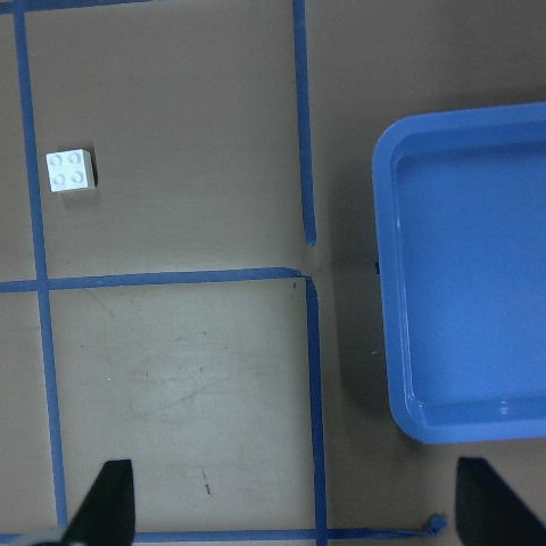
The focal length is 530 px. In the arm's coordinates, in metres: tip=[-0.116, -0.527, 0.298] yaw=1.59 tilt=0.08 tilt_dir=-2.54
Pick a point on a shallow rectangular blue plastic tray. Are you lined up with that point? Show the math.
Shallow rectangular blue plastic tray: at (497, 198)
Going straight down, the gripper lands at: (289, 324)
Gap right in the image ~ 0.177 m
Gap up in the image ~ 0.105 m
Image right, in the arm's axes = (cos(yaw), sin(yaw)) = (cos(1.59), sin(1.59)) = (-0.019, 1.000)
Image up, in the arm's axes = (-sin(yaw), cos(yaw)) = (-1.000, -0.019)
Move = gap right * image right + gap up * image up = 0.177 * (-0.019, 1.000) + 0.105 * (-1.000, -0.019) = (-0.108, 0.175) m
New position = tip + move = (-0.116, -0.527) + (-0.108, 0.175) = (-0.224, -0.352) m
Length of the move = sqrt((-0.108)**2 + 0.175**2) = 0.206 m
Lined up (within 0.02 m)? 0.206 >= 0.02, so no
